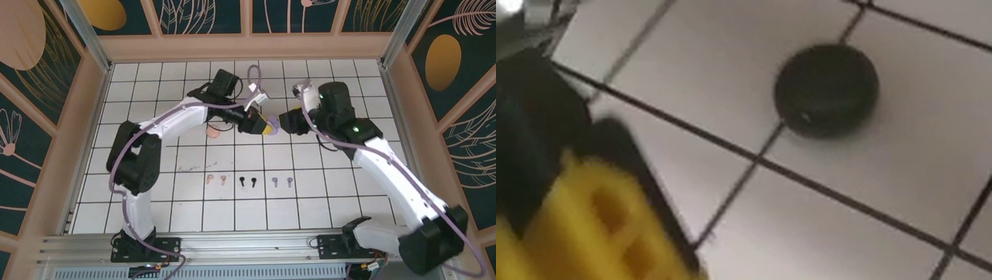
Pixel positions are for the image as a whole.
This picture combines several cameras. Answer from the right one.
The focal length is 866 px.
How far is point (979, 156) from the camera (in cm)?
37.9
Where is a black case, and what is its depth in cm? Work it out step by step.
Pixel: (824, 88)
Edges: (774, 90), (879, 90)
Span in pixels = 879 - 774 = 105 px
Physical span ≈ 4.8 cm
Distance = focal length × physical span / span in pixels = 866 × 4.8 / 105 = 39.6 cm
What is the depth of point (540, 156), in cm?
16.2
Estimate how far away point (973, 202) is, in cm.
36.9
